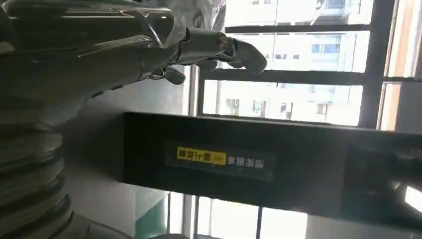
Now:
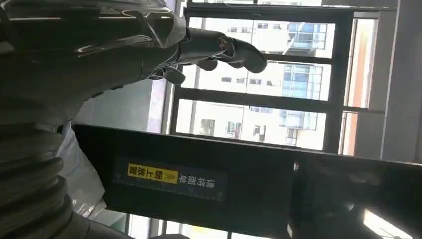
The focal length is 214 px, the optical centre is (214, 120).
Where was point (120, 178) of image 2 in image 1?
[171, 161]
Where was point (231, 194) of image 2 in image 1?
[281, 174]
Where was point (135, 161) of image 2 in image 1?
[183, 144]
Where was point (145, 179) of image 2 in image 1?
[193, 161]
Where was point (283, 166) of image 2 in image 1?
[335, 144]
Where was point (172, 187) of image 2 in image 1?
[221, 169]
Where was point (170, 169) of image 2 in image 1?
[218, 151]
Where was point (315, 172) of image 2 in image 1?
[371, 150]
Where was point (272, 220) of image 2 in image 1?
[325, 198]
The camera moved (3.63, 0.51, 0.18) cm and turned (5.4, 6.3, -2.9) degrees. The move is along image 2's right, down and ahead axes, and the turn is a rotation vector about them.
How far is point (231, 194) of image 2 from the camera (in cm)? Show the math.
In image 1: (281, 174)
Lens distortion: small
Without the rotation = (281, 174) rotated by (-5.4, -6.3, 2.9) degrees = (254, 197)
Shift in x = 254 - 231 = 23 px
Pixels from centre = 254 - 214 = 40 px
Depth = (focal length * move right - pixels from centre * move ahead) / shift = (214 * 3.63 - 40 * 0.18) / 23 = (776.82 - 7.2) / 23 = 769.62 / 23 = 33.5 cm
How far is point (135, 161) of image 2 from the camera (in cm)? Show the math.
In image 1: (183, 144)
Lens distortion: small
Without the rotation = (183, 144) rotated by (-5.4, -6.3, 2.9) degrees = (156, 163)
Shift in x = 156 - 135 = 21 px
Pixels from centre = 156 - 214 = -58 px
Depth = (focal length * move right - pixels from centre * move ahead) / shift = (214 * 3.63 - (-58) * 0.18) / 21 = (776.82 - (-10.44)) / 21 = 787.26 / 21 = 37.5 cm
